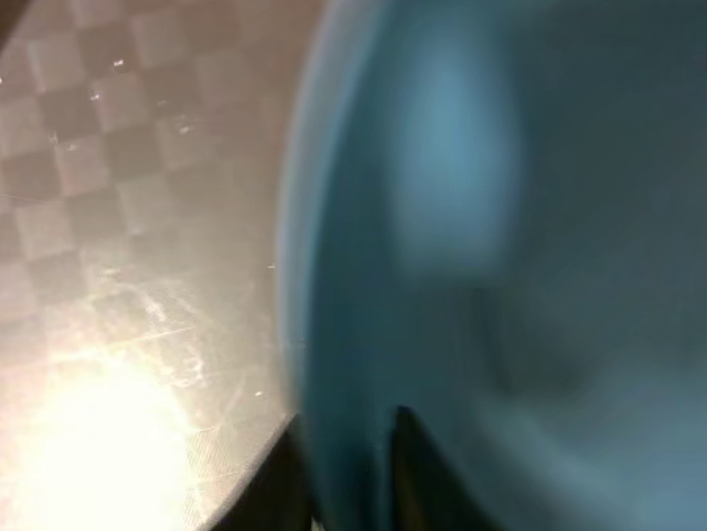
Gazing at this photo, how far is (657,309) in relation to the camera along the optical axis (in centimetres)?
13.4

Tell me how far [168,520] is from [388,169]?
0.335 ft

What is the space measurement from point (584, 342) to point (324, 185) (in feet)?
0.259

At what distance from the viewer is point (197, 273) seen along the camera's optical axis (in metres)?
0.123

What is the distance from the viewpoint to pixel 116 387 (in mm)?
122

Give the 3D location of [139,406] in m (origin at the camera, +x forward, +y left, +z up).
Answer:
(0.122, 0.052, -0.034)

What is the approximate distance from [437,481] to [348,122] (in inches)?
3.44

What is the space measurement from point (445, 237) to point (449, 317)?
20mm

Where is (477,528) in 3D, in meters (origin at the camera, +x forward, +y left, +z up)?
(0.056, -0.014, -0.029)

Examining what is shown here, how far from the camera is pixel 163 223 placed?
0.400ft

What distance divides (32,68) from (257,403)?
0.316 feet

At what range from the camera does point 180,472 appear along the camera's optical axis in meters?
0.123

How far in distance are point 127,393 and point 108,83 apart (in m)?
0.075

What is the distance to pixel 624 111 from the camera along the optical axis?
12.9cm

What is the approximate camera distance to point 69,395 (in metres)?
0.121

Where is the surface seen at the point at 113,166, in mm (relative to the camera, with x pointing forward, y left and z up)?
(120, 58, 24)

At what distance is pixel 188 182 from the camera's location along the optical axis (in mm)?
122

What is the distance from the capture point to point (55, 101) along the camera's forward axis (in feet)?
0.388
